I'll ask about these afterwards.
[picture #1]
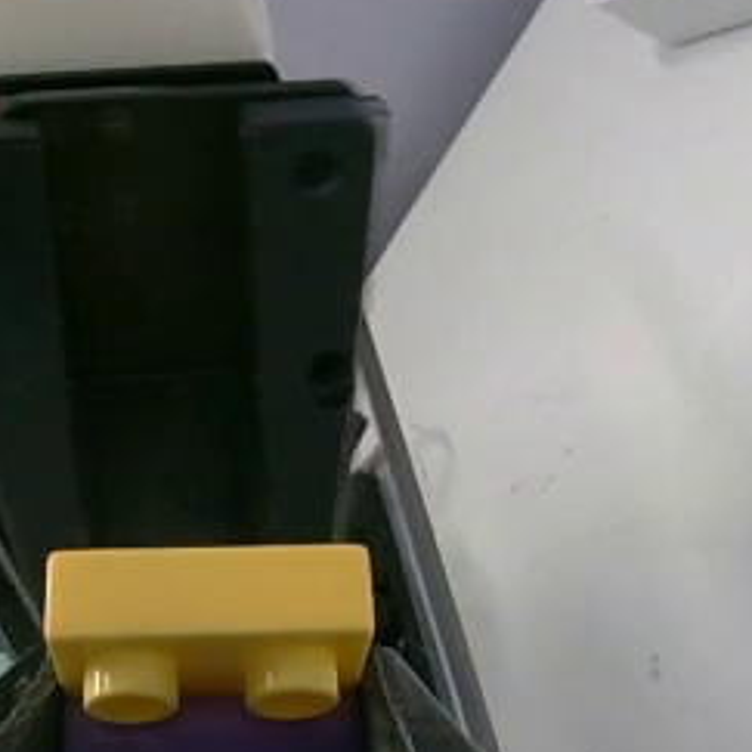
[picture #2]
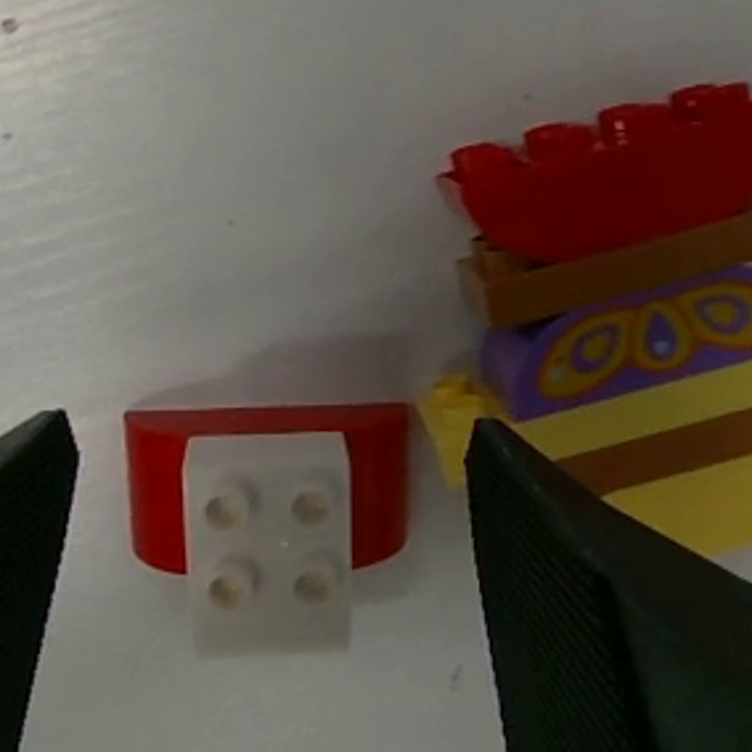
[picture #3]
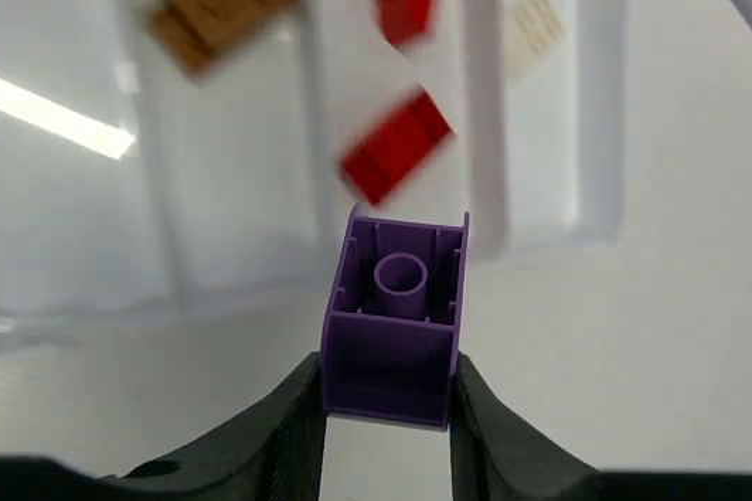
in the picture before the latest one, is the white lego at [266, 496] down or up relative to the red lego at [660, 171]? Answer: down
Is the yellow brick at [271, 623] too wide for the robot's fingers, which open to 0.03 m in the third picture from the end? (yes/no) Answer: No.
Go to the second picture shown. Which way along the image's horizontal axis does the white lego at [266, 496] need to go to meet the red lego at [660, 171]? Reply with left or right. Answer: right
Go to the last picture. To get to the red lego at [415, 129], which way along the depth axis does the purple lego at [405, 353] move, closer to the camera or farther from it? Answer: farther
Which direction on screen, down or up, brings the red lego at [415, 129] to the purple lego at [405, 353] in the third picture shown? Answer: down
